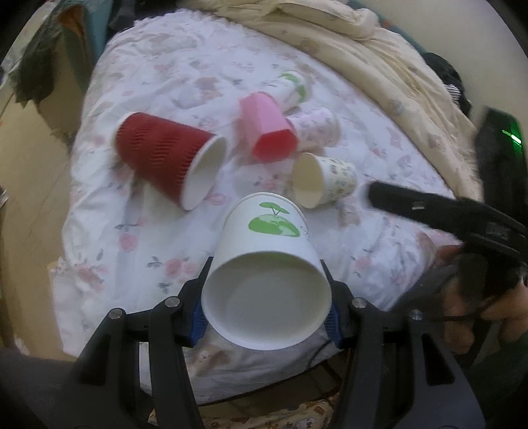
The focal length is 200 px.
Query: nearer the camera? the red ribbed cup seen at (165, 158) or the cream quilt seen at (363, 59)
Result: Looks like the red ribbed cup.
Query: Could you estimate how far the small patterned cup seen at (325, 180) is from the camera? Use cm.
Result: The depth is 22.1 centimetres.
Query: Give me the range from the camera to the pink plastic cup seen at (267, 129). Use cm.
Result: It's roughly 22.8 centimetres from the lens.
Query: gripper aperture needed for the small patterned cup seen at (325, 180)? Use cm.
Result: Close to 8.7 centimetres.
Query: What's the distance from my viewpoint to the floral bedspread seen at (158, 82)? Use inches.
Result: Maybe 10.7 inches.
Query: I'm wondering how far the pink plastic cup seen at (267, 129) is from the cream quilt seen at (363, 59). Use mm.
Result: Roughly 471 millimetres.
